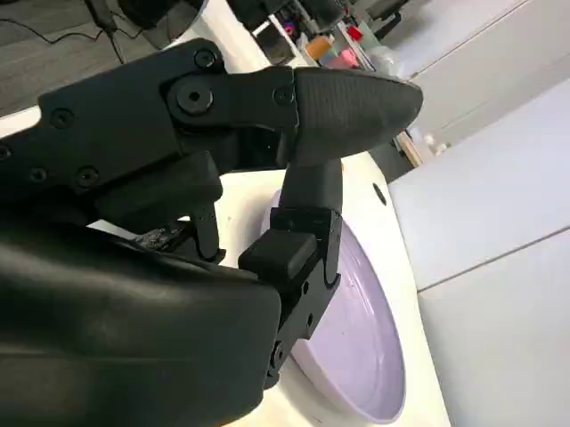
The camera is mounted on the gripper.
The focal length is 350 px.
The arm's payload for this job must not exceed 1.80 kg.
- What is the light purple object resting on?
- The light purple dish is resting on a pale tabletop.
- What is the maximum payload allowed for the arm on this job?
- 1.80 kg
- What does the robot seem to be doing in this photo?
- It seems to be holding its gripper over a plate-like dish on a table.
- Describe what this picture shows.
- A black robotic gripper is above a pale surface with a light purple, plate-like dish on it, and there is blurry clutter in the background.
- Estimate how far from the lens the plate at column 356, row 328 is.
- About 0.316 m
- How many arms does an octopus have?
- Eight arms
